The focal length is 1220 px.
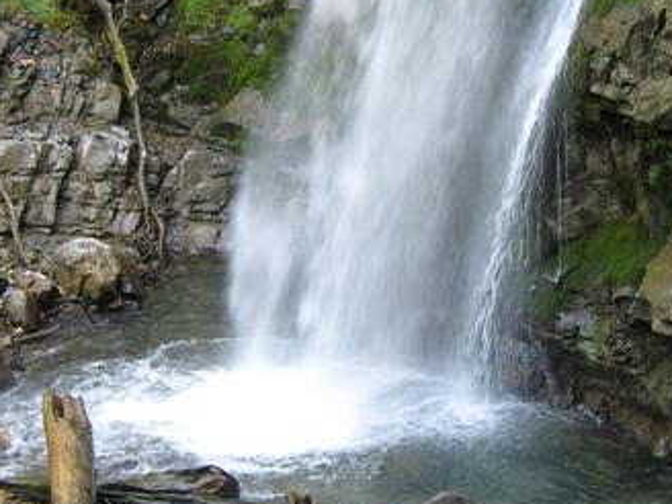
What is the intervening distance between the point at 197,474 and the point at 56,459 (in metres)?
0.87

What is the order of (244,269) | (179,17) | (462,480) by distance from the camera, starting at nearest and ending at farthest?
1. (462,480)
2. (244,269)
3. (179,17)

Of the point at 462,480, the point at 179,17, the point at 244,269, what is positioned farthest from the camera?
the point at 179,17

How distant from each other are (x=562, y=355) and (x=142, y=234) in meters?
5.16

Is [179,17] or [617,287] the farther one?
[179,17]

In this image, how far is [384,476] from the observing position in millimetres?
8228

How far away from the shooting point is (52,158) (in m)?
12.8

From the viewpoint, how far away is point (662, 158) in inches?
339

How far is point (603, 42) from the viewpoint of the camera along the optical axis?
8.66 metres

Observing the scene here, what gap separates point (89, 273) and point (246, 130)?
8.97 ft

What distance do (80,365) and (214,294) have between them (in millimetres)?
1885

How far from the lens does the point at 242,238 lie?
1263cm

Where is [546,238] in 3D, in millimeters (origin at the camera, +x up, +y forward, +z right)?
(103, 9384, 1630)

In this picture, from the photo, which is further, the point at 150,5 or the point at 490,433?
the point at 150,5

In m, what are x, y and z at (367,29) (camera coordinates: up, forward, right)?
(2.26, 12.37, 0.33)

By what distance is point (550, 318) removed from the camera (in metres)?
9.12

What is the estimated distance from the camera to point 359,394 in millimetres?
9685

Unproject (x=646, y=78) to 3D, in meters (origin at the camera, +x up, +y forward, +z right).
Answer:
(1.21, 8.33, 2.16)

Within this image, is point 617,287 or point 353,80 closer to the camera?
point 617,287

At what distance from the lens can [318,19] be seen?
43.4ft

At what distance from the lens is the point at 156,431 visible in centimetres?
907

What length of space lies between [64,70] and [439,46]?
477 cm

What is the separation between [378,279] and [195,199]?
3044 mm
